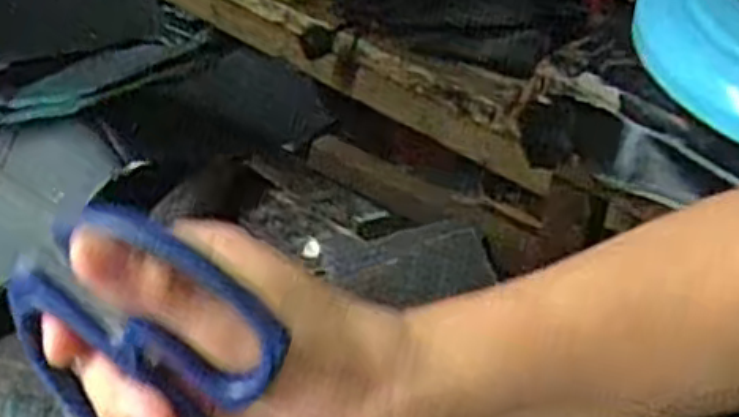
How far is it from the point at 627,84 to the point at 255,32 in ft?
2.222

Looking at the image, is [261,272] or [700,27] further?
[700,27]

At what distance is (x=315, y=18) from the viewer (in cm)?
119.6

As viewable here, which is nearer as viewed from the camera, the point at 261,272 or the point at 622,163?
the point at 261,272

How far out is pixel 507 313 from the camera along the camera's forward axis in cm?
31.3

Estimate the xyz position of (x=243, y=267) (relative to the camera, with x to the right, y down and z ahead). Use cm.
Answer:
(-3.9, 1.8, 28.6)

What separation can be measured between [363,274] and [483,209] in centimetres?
83.8

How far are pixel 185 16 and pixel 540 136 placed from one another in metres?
0.869

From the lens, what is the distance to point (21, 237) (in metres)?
0.273

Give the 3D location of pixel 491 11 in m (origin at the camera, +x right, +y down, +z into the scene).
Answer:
(0.136, -0.220, 1.040)

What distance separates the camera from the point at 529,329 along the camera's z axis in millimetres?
312

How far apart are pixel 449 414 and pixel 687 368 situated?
0.085 meters

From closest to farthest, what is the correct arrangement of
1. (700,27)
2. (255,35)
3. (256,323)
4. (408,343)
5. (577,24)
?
1. (256,323)
2. (408,343)
3. (700,27)
4. (577,24)
5. (255,35)

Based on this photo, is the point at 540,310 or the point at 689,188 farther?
the point at 689,188

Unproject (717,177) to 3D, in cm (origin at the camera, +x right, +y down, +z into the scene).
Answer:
(24.3, -2.2, 67.0)

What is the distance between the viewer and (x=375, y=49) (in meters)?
1.127

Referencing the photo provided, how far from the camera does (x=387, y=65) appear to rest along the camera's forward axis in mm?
1123

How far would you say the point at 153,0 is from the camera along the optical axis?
145.4 cm

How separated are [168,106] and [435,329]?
9.32 inches

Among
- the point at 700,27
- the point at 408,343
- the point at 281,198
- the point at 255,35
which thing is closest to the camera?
the point at 408,343

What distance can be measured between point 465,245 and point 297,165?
998 millimetres

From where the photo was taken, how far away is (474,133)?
3.490 ft

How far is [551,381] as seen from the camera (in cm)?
31.6
